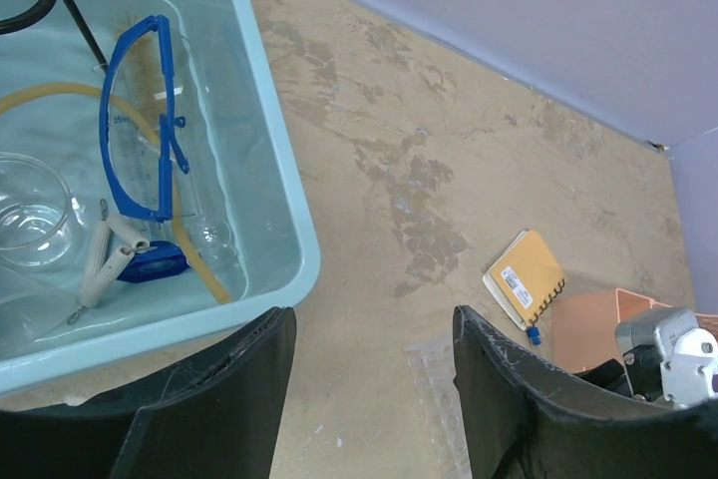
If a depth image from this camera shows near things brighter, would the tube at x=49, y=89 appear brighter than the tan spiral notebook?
Yes
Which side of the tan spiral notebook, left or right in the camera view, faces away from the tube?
Right
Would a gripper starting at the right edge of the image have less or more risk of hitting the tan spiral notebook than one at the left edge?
More
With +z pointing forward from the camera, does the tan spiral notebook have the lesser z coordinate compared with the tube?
No
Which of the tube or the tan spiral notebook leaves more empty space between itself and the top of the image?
The tan spiral notebook
